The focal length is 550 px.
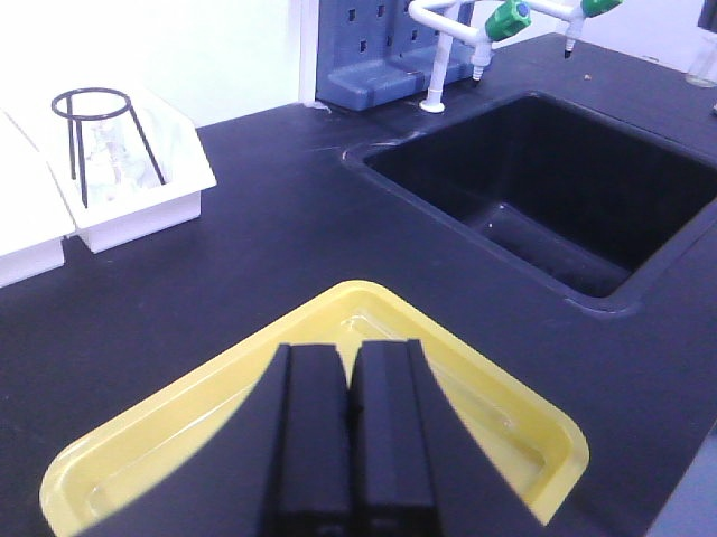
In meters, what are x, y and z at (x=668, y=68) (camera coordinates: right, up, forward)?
(0.741, 0.409, 1.275)

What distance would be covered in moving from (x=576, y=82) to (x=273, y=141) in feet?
2.27

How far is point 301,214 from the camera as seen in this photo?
2.277 feet

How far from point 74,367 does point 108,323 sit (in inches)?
2.10

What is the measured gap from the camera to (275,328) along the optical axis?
0.49m

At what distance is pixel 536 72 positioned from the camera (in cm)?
118.6

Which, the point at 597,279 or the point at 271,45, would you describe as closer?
the point at 271,45

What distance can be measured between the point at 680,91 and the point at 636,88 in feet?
0.32

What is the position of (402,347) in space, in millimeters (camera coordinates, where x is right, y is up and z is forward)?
(12, -21, 114)

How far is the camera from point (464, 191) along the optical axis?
108.9cm

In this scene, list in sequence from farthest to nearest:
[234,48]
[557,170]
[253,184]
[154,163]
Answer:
1. [557,170]
2. [234,48]
3. [253,184]
4. [154,163]

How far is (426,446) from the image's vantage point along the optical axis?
0.09 meters

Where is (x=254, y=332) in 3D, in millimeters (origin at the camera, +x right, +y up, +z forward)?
(-86, -83, 526)

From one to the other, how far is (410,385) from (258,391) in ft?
0.09

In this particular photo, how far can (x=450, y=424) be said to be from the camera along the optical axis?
0.303 ft

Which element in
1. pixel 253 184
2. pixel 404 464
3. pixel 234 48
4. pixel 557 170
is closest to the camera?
pixel 404 464

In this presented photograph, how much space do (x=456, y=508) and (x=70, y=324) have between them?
519 millimetres

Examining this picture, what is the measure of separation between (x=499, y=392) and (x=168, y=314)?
1.028 ft

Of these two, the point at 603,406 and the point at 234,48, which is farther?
the point at 234,48

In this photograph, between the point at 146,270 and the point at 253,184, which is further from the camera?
the point at 253,184

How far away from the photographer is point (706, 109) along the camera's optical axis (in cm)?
109.7

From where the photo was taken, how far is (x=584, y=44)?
1377mm

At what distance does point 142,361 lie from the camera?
488 mm
